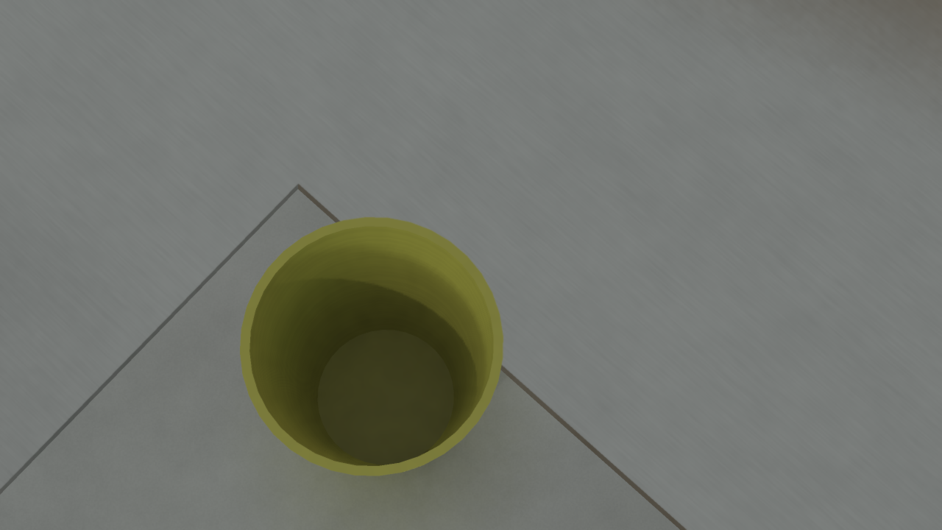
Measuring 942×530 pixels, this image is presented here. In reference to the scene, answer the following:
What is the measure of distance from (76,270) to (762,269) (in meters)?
0.655

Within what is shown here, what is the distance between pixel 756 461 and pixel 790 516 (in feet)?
0.192

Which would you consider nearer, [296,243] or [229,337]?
[296,243]

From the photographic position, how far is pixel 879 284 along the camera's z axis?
4.871ft

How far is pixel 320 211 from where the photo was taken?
598 millimetres

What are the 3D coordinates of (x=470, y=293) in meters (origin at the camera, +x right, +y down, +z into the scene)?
(0.000, 0.009, 0.494)

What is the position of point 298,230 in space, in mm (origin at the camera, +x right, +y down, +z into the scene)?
(-66, -13, 596)

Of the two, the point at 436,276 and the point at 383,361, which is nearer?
the point at 436,276

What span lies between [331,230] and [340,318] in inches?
3.03

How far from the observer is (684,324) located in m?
1.473

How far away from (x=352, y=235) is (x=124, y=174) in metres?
1.057

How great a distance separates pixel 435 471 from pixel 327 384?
0.052 meters

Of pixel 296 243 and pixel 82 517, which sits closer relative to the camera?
pixel 296 243

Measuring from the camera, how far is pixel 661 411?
1.453 m

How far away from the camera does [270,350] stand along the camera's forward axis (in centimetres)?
50.3

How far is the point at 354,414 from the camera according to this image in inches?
22.66

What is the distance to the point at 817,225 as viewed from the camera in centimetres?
149.8

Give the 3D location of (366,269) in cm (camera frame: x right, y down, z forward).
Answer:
(-3.5, 0.2, 52.1)

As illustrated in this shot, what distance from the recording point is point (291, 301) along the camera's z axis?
509 millimetres

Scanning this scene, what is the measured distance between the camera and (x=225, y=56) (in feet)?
5.028

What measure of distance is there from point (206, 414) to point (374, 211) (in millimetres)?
924
